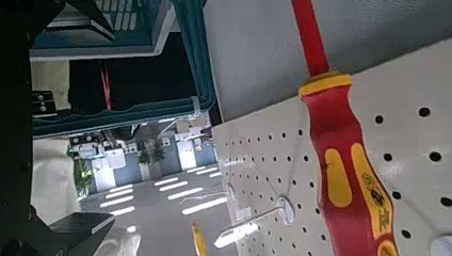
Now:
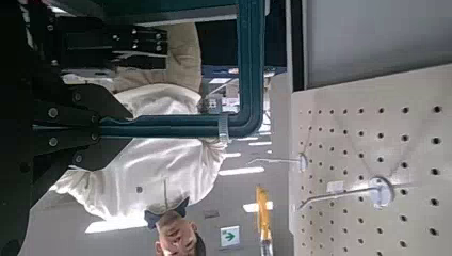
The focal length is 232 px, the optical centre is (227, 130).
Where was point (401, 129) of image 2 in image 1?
[285, 152]
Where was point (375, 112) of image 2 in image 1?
[267, 139]
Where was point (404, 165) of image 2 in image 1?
[294, 183]
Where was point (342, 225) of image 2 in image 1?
[270, 247]
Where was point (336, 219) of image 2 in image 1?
[265, 241]
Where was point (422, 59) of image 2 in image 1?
[289, 90]
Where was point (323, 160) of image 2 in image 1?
[244, 188]
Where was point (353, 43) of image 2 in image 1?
[246, 80]
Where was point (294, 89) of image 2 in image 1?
[213, 124]
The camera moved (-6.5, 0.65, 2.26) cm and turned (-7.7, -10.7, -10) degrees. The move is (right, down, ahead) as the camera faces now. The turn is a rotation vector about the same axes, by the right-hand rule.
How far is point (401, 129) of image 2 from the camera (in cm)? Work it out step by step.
In image 1: (285, 152)
Lens distortion: small
Corrected for the turn = (285, 152) rotated by (7.7, 10.7, 10) degrees = (331, 135)
Shift in x = 331 - 401 = -70 px
Pixels from centre = 331 - 227 = 104 px
Depth = (focal length × move right - pixels from centre × move ahead) / shift = (232 × (-6.5) - 104 × 2.26) / (-70) = (-1508 - 235.04) / (-70) = -1743.04 / (-70) = 24.9 cm
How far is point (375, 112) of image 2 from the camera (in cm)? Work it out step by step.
In image 1: (267, 139)
Lens distortion: small
Corrected for the turn = (267, 139) rotated by (7.7, 10.7, 10) degrees = (314, 119)
Shift in x = 314 - 375 = -61 px
Pixels from centre = 314 - 227 = 87 px
Depth = (focal length × move right - pixels from centre × move ahead) / shift = (232 × (-6.5) - 87 × 2.26) / (-61) = (-1508 - 196.62) / (-61) = -1704.62 / (-61) = 27.9 cm
